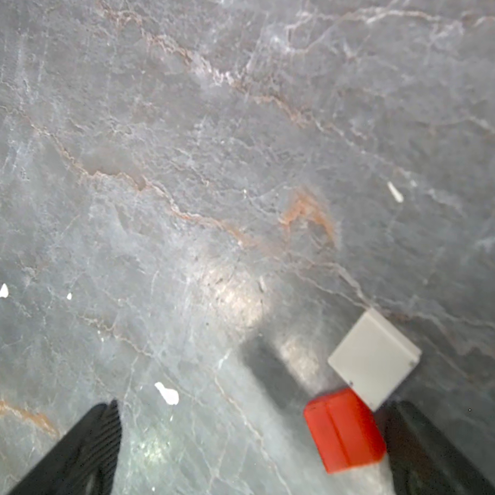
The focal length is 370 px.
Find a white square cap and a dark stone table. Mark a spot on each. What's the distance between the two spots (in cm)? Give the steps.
White square cap: pixel (373, 359), depth ≈ 9.8 cm
Dark stone table: pixel (138, 112), depth ≈ 14.5 cm
Gap in the image plane ≈ 10.7 cm
Depth gap = 14.5 − 9.8 = 4.7 cm
Distance = √(gap in the image plane² + depth gap²) = √(10.7² + 4.7²) = 11.7 cm
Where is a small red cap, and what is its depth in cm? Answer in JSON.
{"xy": [344, 430], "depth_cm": 9.7}
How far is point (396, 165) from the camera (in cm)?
9.8
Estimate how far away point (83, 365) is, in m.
0.160
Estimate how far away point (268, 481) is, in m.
0.116
